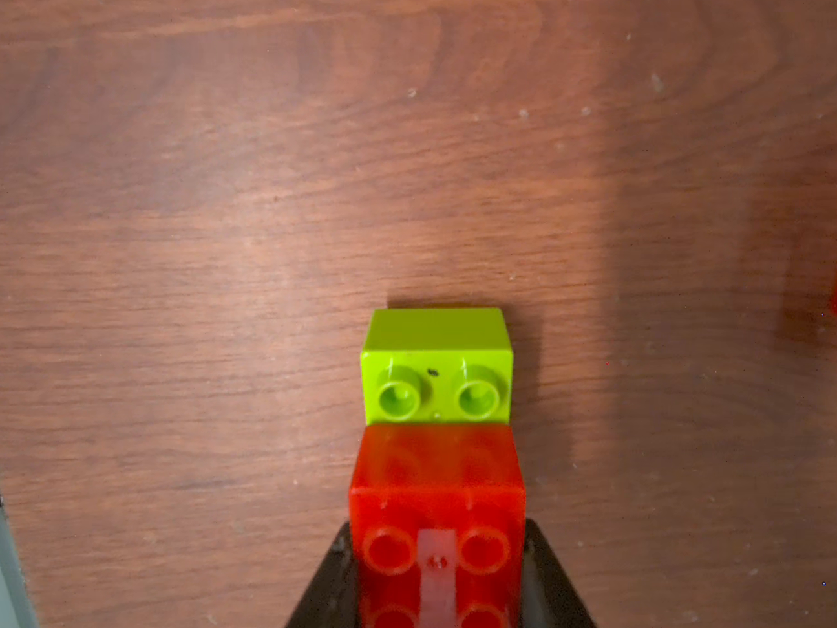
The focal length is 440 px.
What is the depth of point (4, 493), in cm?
12.6
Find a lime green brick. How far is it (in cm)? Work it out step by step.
Position in the image: (435, 356)
Endpoints: (361, 366), (512, 365)
Apparent span = sqrt((512 - 361)^2 + (366 - 365)^2) = 151 px
Actual span: about 3.1 cm
Distance = focal length * actual span / apparent span = 440 * 3.1 / 151 = 9.0 cm
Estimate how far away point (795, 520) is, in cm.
12.7
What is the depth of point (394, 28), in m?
0.098
